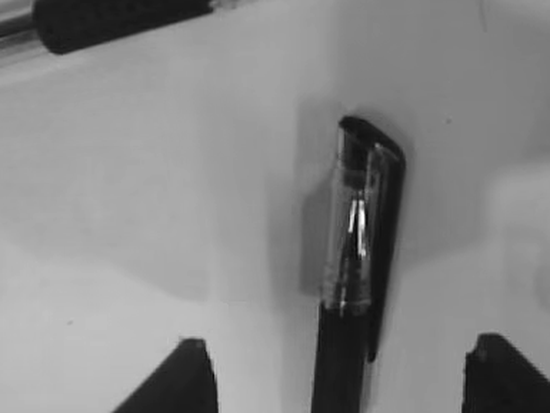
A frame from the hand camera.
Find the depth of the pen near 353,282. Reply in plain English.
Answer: It's about 13.6 cm away.
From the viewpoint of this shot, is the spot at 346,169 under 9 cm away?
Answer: No.
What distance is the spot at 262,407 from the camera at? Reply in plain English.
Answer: Roughly 15.7 cm from the viewpoint.
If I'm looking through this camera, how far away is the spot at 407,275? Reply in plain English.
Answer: 14.0 cm, roughly.
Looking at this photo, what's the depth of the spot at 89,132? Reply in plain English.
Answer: Depth: 14.1 cm.
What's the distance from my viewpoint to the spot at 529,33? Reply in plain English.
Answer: Around 12.1 cm.
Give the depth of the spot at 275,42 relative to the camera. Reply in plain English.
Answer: Approximately 12.9 cm.
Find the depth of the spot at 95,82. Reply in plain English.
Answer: Approximately 13.8 cm.
